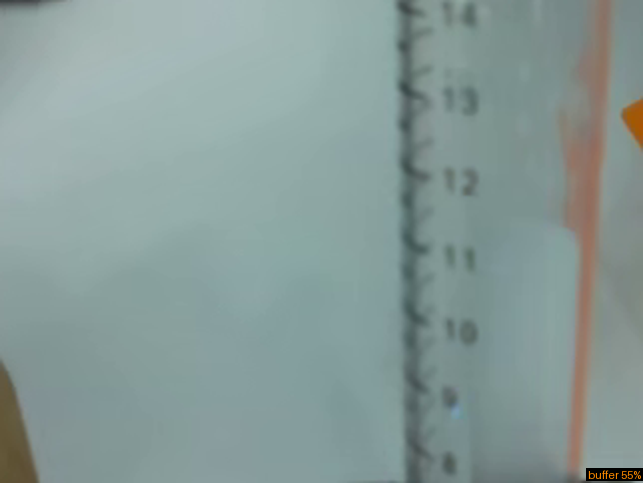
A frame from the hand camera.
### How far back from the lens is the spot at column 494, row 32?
8.5 cm

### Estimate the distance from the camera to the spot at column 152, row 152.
41.0 cm

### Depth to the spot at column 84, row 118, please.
42.6 cm

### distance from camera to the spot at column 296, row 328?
37.3 cm

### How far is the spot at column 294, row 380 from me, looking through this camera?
36.9 cm

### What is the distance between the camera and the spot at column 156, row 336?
38.7 cm

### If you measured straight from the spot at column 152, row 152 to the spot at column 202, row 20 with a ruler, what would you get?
5.0 cm

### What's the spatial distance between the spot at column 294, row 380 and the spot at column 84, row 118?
12.5 cm

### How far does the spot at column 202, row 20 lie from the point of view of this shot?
42.1 cm

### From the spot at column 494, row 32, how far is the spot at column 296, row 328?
29.2 cm

